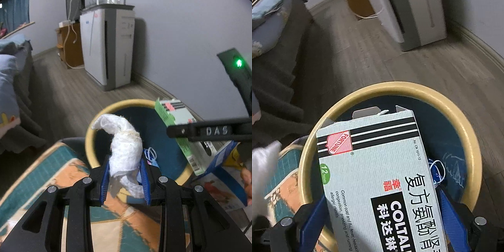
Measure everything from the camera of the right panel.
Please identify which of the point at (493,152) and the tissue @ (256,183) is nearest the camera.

the tissue @ (256,183)

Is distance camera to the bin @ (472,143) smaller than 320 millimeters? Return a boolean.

true

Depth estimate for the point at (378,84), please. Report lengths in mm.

about 259 millimeters

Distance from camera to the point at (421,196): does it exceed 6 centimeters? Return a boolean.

true

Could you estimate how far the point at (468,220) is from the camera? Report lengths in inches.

about 2.6 inches

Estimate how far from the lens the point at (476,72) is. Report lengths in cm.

about 51.8 centimeters

